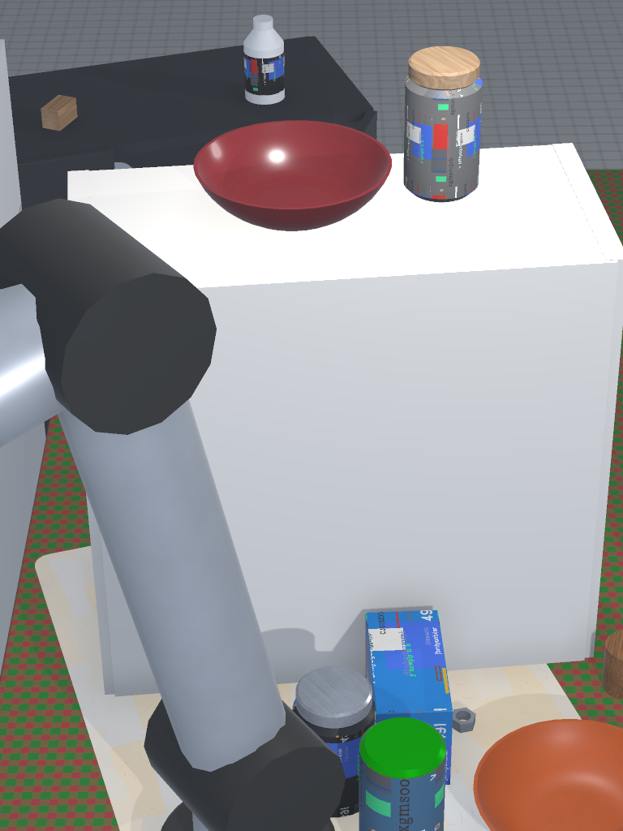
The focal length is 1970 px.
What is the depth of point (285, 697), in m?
1.720
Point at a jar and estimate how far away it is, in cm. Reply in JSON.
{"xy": [442, 123], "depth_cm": 157.2}
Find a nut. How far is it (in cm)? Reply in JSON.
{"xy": [463, 716], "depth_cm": 169.2}
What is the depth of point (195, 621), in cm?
132.9
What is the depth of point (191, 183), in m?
1.651
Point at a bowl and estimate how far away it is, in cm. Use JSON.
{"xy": [293, 173], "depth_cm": 164.7}
